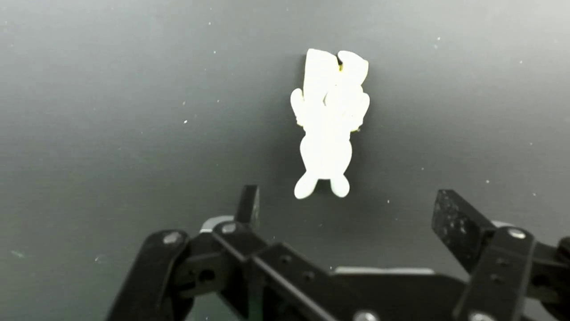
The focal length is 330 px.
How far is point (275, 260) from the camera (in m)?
0.091
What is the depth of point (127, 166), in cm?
24.4
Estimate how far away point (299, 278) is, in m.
0.085
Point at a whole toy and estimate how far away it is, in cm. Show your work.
Pixel: (327, 147)
Edges: (328, 52), (333, 193)
Span in the image = sqrt((333 - 328)^2 + (193 - 52)^2) = 141 px
True span: about 9.6 cm
Depth = focal length * true span / span in the image = 330 * 9.6 / 141 = 22.5 cm
